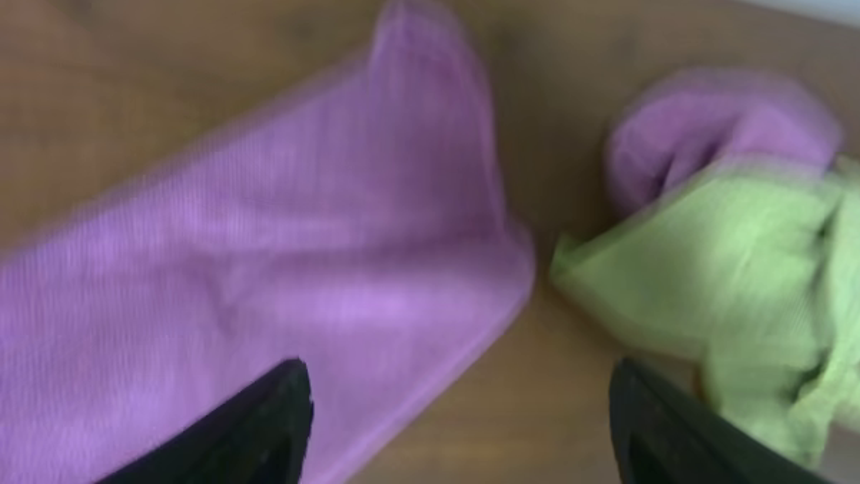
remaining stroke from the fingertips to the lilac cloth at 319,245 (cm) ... 15
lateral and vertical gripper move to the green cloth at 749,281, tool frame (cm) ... right: 17, down: 7
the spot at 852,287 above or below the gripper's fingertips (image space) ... above
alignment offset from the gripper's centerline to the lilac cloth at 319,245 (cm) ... left: 7, down: 4
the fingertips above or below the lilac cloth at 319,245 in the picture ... below
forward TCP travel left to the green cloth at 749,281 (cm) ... 16
